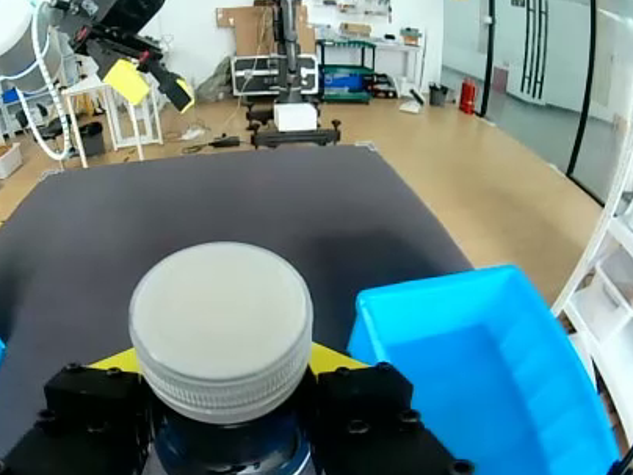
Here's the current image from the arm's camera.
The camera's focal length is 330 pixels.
Give me the depth of the surface at (116, 392).
Answer: 0.06 m.
What is the depth value of the cap at (220, 328)?
Answer: 0.06 m.
what depth is the surface at (483, 134) at
Answer: 3.18 m.
In the actual world, the cap at (220, 328) is how far from the surface at (483, 196)?
Answer: 2.44 m.
Find the distance between the surface at (483, 134) and the surface at (343, 54).
Answer: 1.91 m.
Between the surface at (166, 41) and the surface at (431, 282), which is further from where the shot was taken?
Answer: The surface at (166, 41).
Is the surface at (483, 196) more in the foreground than the surface at (343, 54)?
Answer: Yes.
